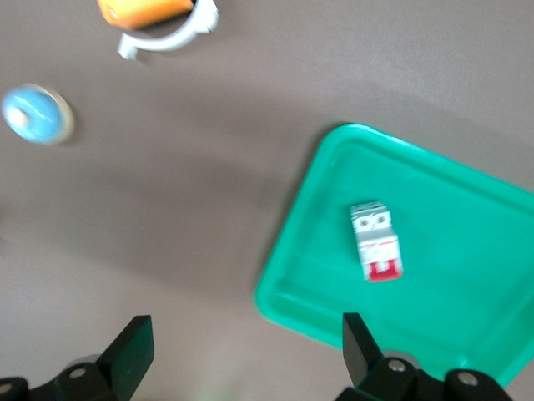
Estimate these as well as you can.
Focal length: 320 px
How far across, left or right, is the blue knob from the jaws, in cm? Use a full sentence. The horizontal offset in the image from the tool tip to the blue knob is 24.0 cm left.
Report the distance the orange box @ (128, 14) lies ahead of the fingertips along the gripper's heading. Measure in cm. Use a full sentence. The approach-axis offset between the TCP and the orange box is 13.9 cm.
Looking through the wrist camera, do I go up or down to face the blue knob head-on? Use a full sentence. In the camera picture, the vertical way to aim at the blue knob is up.
How far does the TCP still need to travel forward to reach the level of the white curved bracket, in cm? Use a full sentence. In the pointing direction, the distance still to close between the jaws and the white curved bracket is 17.4 cm.
